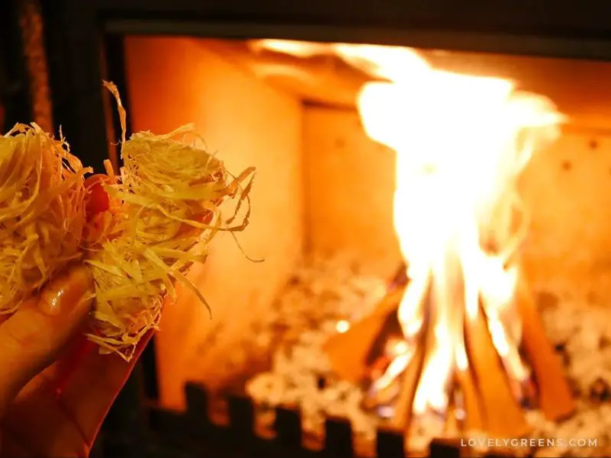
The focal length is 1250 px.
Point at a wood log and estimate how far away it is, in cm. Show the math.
Location: (544, 360)
Edge pixels: (520, 279), (561, 419)
Apparent span = √((561 − 520)² + (419 − 279)²) = 146 px
Actual span ≈ 16.0 cm
Distance = focal length × actual span / apparent span = 1250 × 16.0 / 146 = 137.0 cm
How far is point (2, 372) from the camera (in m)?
0.816
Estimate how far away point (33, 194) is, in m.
0.815
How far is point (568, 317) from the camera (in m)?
1.491
